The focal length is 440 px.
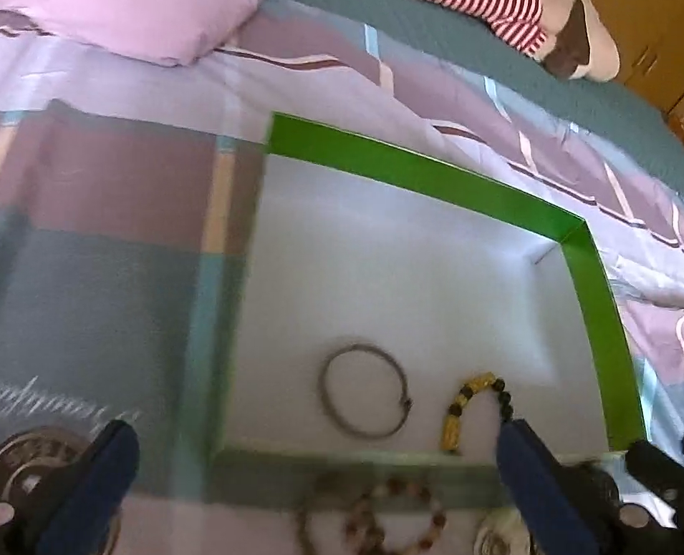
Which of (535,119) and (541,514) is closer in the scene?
(541,514)

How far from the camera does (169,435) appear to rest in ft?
0.676

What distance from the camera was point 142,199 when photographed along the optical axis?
27.9 cm

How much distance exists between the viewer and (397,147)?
287 mm

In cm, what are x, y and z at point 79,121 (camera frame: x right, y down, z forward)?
(-20.9, -12.9, 29.4)

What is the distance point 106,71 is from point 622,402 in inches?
20.23

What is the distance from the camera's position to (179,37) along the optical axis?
33.9 cm

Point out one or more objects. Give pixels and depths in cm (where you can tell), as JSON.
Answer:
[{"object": "metal bangle", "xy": [364, 391]}, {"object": "green-rimmed white box", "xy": [431, 180], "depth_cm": 31.0}, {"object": "brown bead string", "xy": [367, 538]}]

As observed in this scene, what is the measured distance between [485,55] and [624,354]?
626mm

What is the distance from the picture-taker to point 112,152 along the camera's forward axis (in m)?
0.291

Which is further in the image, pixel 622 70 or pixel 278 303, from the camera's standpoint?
pixel 622 70

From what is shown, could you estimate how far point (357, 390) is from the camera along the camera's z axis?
10.17 inches

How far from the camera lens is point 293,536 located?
0.199 meters

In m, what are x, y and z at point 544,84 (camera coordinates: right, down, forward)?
(0.401, -0.381, 0.743)

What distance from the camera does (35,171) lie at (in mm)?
253

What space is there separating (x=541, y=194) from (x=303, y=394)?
0.385m

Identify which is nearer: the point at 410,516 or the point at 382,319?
the point at 410,516

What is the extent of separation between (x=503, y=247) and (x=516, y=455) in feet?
0.976
